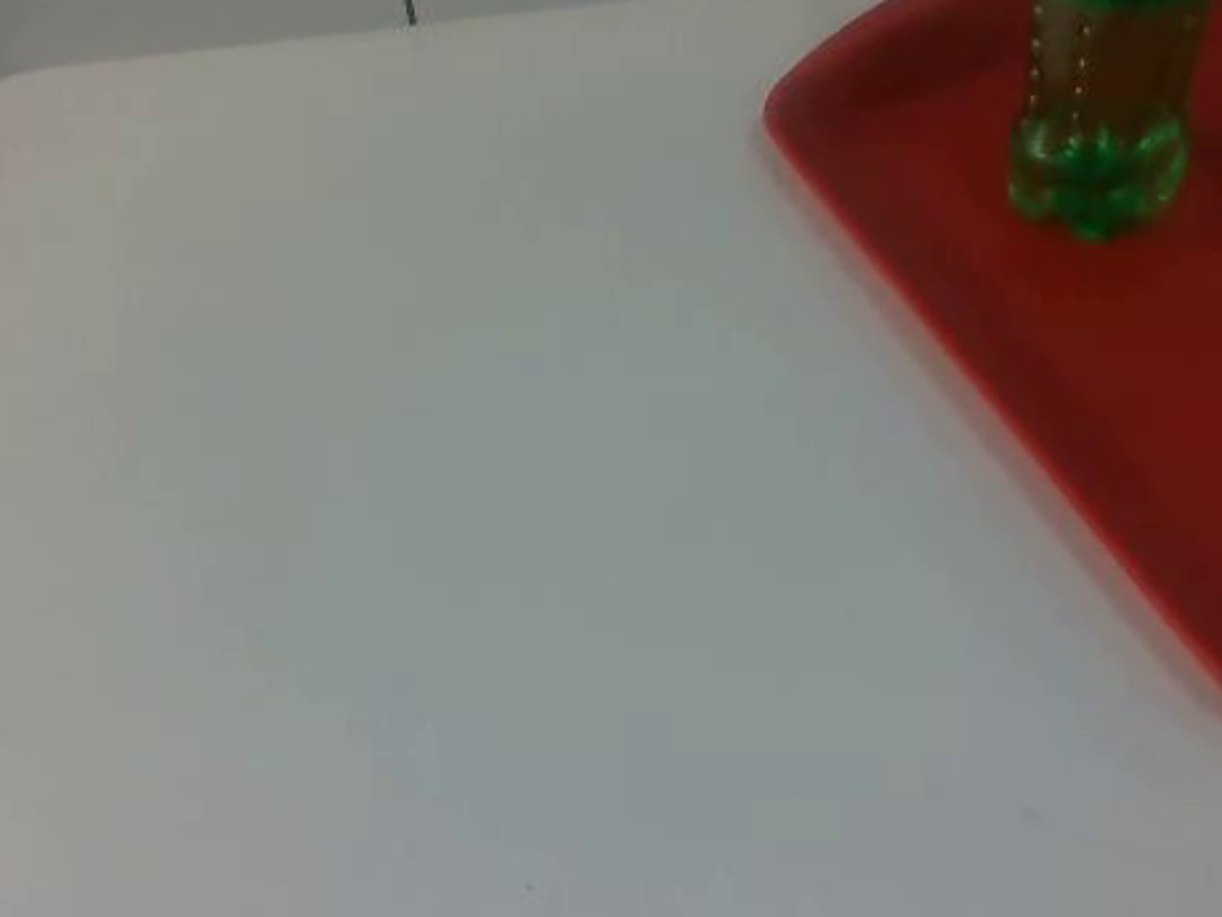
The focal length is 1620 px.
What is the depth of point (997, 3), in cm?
65.9
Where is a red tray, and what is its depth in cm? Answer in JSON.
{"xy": [1194, 370], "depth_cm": 54.7}
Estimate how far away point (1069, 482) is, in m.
0.508
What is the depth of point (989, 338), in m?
0.567
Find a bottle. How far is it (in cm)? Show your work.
Location: (1117, 11)
Edge pixels: (1030, 79), (1188, 96)
Size in pixels = sqrt((1188 - 1030)**2 + (96 - 79)**2) = 159 px
Real size ~ 5.3 cm
Depth = focal length * real size / size in pixels = 1620 * 5.3 / 159 = 54.0 cm
